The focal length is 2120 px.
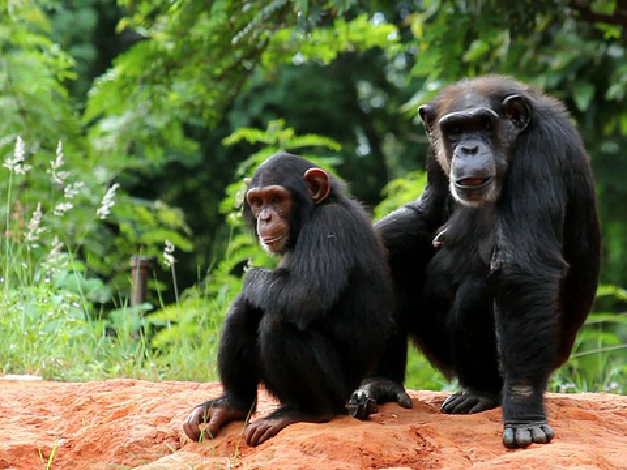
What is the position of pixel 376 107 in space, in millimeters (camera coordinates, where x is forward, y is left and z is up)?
(38942, -1166, 2343)

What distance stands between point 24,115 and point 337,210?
11.0 m

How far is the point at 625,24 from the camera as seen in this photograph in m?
15.8

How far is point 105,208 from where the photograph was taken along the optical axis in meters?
14.6

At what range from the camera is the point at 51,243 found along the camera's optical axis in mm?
15563

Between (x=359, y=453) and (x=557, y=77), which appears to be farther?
(x=557, y=77)

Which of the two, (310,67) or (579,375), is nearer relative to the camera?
(579,375)

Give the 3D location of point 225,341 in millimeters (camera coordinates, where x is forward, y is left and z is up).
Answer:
(9405, 392, -473)

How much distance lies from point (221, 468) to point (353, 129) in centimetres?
2849

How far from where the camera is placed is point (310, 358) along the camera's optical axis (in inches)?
355

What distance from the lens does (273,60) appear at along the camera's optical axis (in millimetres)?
18655

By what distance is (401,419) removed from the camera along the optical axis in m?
9.58

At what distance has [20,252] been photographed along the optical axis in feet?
47.7

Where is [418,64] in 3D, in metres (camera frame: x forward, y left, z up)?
(15.92, -0.79, 1.28)

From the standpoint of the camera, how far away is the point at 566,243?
10.1 m

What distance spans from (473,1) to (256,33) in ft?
6.58

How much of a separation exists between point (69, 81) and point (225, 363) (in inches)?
955

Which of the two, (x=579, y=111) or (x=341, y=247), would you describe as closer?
(x=341, y=247)

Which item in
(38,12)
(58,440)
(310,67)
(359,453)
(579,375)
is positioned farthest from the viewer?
(310,67)

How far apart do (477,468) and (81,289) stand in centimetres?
757

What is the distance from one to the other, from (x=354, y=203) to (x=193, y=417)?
1419 mm

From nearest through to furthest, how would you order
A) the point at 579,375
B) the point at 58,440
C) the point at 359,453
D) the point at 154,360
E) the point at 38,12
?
the point at 359,453
the point at 58,440
the point at 154,360
the point at 579,375
the point at 38,12

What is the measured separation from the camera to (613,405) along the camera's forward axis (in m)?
10.0
